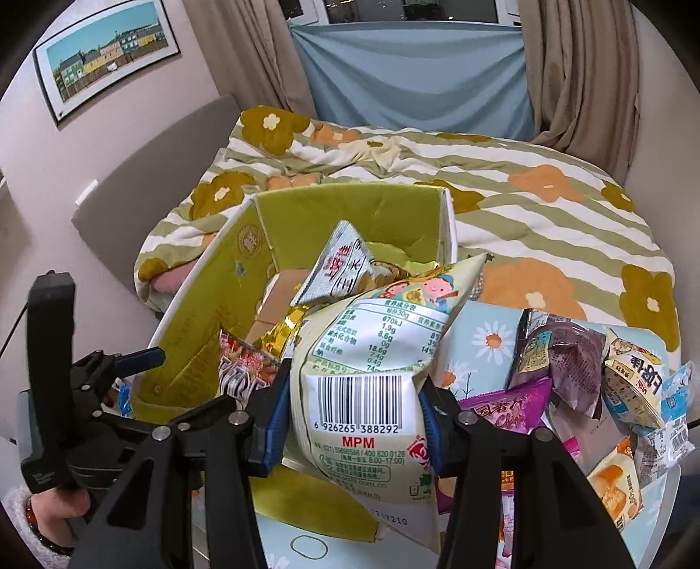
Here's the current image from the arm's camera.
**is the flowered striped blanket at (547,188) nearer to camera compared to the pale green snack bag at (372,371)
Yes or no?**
no

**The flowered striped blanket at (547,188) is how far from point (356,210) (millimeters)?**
Just about 745 mm.

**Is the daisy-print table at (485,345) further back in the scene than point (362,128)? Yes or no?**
no

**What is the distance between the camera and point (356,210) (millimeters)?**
The camera is 304 mm from point (356,210).

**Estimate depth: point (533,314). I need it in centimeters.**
Roughly 25.0 cm.

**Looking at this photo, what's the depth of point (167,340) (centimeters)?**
22.4 cm from the camera.

